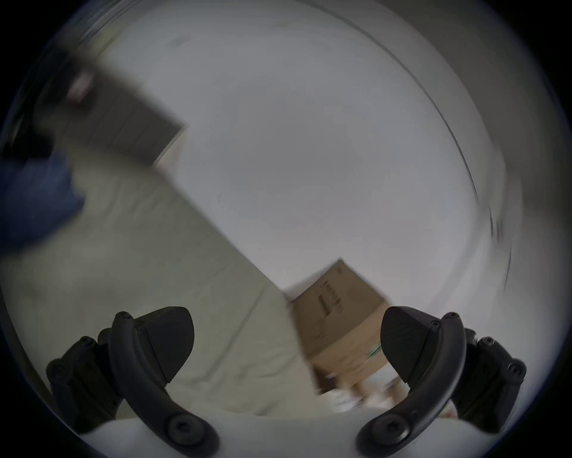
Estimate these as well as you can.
Input: How much distance separates the camera from the surface at (174, 150)?
A. 75 inches B. 39 inches
Output: B
Input: Report the depth value at the surface at (194, 146).
A. 107 inches B. 24 inches C. 65 inches D. 39 inches
Output: D
Input: What's the distance from my viewpoint to the surface at (225, 369)?
A. 25 inches B. 13 inches
Output: B
Input: Which is closer to where the photo was taken from, the surface at (222, 190) or the surface at (323, 347)?
A. the surface at (222, 190) B. the surface at (323, 347)
Output: B
